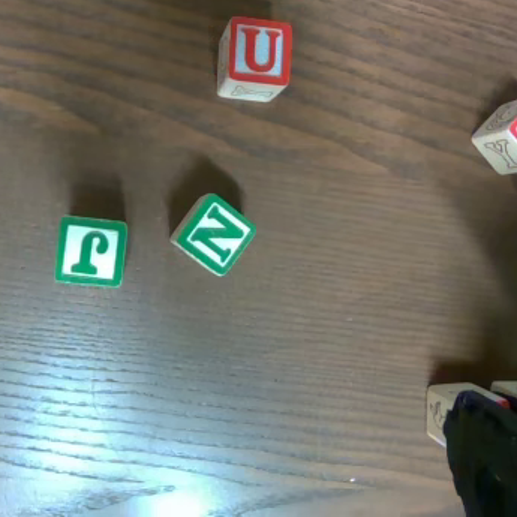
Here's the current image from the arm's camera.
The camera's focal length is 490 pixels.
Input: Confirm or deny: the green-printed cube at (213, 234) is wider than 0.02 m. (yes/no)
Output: Yes.
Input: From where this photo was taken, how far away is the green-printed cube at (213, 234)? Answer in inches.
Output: 9.0 in.
